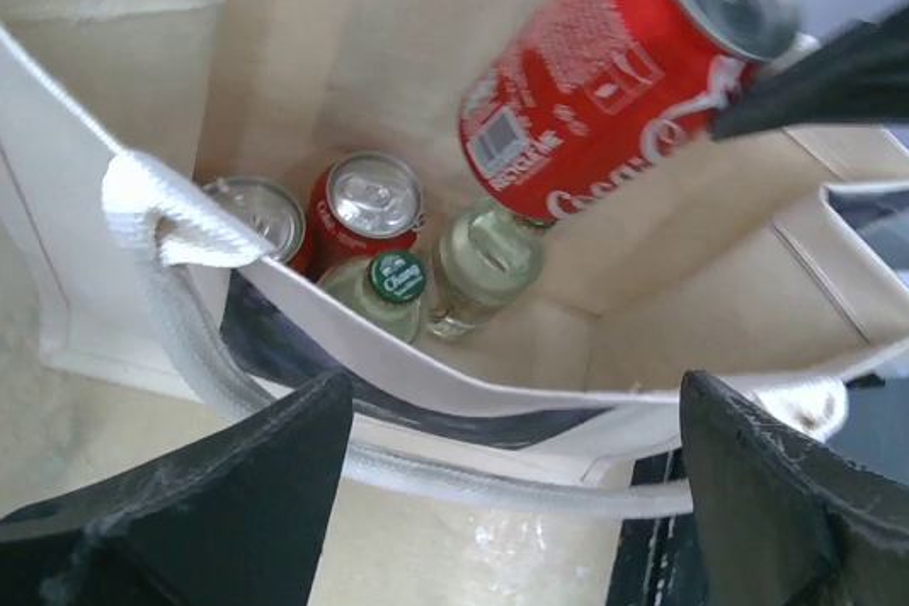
Query: How far forward along the approach axis does the red-sided can at (375, 196) sit relative to the gripper's fingertips? Use cm. Return JSON.
Result: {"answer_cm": 20.5}
Query: How far forward along the approach axis does the pale greenish container at (487, 256) sit relative to the gripper's fingertips? Use cm. Return JSON.
Result: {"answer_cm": 18.6}
Query: How far forward along the approach axis does the green-capped bottle at (394, 276) sit relative to the gripper's fingertips? Use cm. Return JSON.
Result: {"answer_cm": 12.4}
Query: How far forward along the approach axis does the red can at (620, 63) sit relative to the gripper's fingertips? Use cm. Return JSON.
Result: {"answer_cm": 7.9}
Query: Identify whether the red can at (620, 63) is left or right of the gripper in the image. Return JSON.
Result: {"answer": "right"}
Query: In this picture, the pale greenish container at (487, 256) is left of the gripper or right? Return JSON.
Result: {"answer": "left"}
